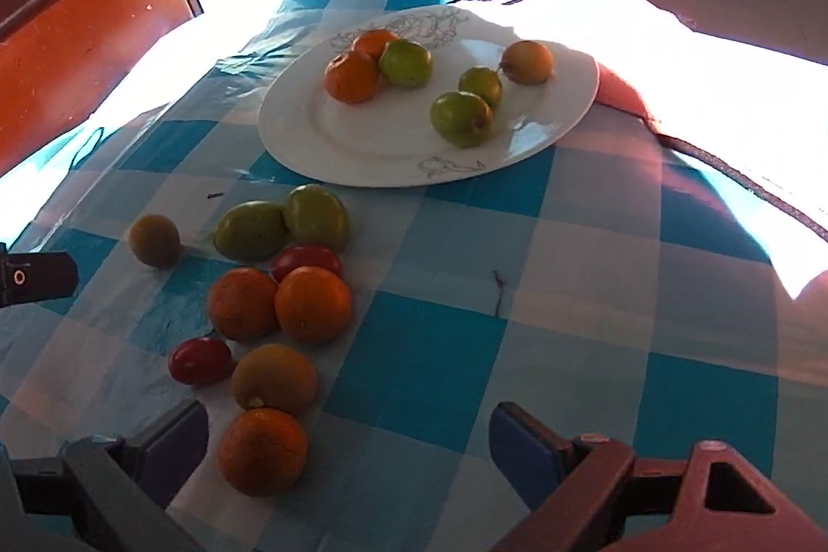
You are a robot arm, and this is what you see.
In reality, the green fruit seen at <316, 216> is 3.1 centimetres wide.
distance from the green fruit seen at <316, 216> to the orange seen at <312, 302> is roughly 5.0 centimetres
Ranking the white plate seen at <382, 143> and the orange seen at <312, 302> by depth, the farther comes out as the white plate.
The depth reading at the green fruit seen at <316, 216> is 24.0 centimetres.
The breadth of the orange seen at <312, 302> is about 2.9 centimetres.
